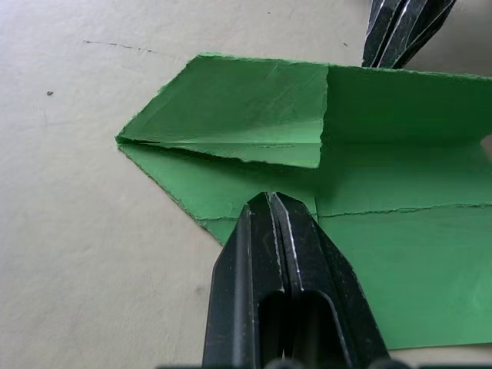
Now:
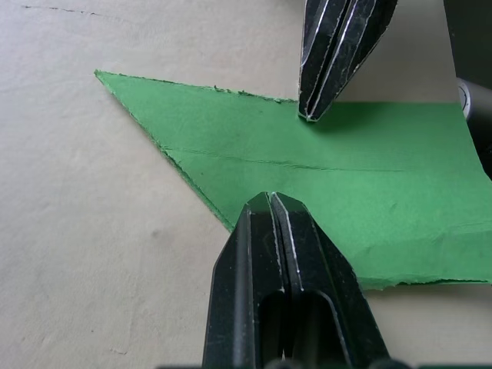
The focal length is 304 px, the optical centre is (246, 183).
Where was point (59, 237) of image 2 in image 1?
[98, 285]
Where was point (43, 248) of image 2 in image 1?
[80, 296]
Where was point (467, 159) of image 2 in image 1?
out of view
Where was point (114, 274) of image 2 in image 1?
[153, 333]
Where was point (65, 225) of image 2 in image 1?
[105, 272]
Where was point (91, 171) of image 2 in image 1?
[136, 213]
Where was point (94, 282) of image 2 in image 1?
[131, 340]
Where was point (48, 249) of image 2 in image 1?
[85, 297]
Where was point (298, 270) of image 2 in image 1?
on the gripper
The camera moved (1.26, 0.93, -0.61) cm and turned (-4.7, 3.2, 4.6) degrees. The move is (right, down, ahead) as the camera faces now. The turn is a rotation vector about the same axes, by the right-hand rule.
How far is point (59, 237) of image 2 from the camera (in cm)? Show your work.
In image 1: (98, 285)
Lens distortion: small
With the camera's turn undone = (98, 285) rotated by (4.7, -3.2, -4.6) degrees = (88, 273)
Disparity in y = 273 − 237 = 36 px
Pixels from centre = 273 − 183 = 90 px
Depth = (focal length × move down − pixels from centre × move ahead) ÷ disparity = (304 × 0.93 − 90 × (-0.61)) ÷ 36 = (282.72 − (-54.9)) ÷ 36 = 337.62 ÷ 36 = 9.4 cm
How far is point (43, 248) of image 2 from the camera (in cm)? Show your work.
In image 1: (80, 296)
Lens distortion: small
With the camera's turn undone = (80, 296) rotated by (4.7, -3.2, -4.6) degrees = (71, 285)
Disparity in y = 285 − 248 = 37 px
Pixels from centre = 285 − 183 = 102 px
Depth = (focal length × move down − pixels from centre × move ahead) ÷ disparity = (304 × 0.93 − 102 × (-0.61)) ÷ 37 = (282.72 − (-62.22)) ÷ 37 = 344.94 ÷ 37 = 9.3 cm
